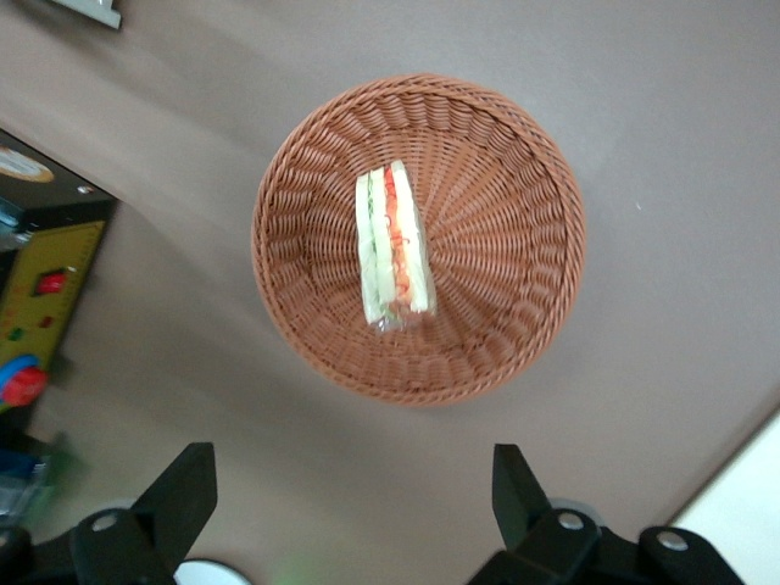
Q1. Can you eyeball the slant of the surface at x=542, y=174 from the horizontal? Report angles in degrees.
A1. 65°.

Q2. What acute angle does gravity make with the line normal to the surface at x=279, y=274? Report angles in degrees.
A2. 64°.

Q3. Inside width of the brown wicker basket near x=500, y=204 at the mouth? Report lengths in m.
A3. 0.27 meters.

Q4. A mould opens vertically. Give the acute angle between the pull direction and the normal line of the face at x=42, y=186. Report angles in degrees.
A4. 89°.

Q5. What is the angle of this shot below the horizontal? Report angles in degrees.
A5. 74°.

